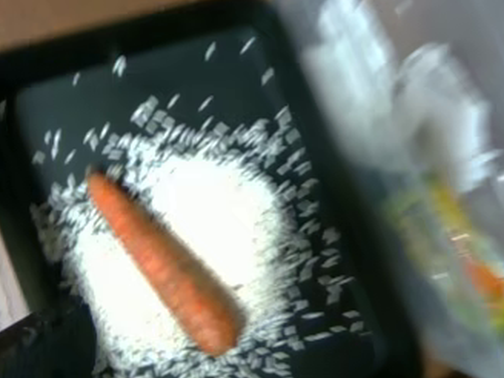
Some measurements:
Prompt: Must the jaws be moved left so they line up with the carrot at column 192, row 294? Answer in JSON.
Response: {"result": true}

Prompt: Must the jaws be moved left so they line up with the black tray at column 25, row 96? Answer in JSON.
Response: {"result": true}

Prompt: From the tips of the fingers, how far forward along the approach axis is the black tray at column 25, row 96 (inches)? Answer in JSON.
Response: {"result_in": 8.1}

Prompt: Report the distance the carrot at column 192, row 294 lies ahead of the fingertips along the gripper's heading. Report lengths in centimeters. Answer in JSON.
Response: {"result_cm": 14.3}

